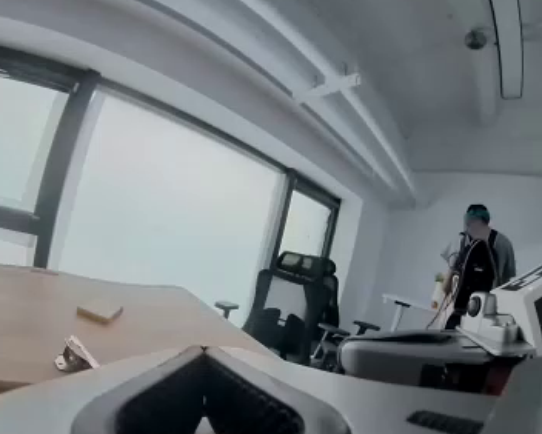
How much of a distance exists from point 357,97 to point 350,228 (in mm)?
1547

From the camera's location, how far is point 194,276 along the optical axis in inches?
62.14

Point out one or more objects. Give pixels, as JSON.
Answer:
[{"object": "person", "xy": [471, 250]}]

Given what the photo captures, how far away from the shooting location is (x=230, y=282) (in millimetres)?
1823

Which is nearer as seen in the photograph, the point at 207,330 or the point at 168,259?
the point at 207,330

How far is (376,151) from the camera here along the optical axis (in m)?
2.086

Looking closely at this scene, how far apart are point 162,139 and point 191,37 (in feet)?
2.079

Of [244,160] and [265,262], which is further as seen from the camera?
[265,262]

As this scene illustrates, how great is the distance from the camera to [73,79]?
853 millimetres

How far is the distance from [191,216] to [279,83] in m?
1.025

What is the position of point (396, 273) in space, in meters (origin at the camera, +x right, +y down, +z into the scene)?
(1.708, 0.716, 3.078)

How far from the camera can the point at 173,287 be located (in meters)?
1.094

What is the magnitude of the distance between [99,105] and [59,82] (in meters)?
0.265

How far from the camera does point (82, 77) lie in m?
0.886

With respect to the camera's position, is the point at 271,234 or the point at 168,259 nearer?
the point at 168,259

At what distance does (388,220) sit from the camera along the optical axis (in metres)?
3.312

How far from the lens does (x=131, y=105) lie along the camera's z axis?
46.29 inches

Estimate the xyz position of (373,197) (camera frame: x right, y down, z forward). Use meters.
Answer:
(1.236, -0.235, 2.856)
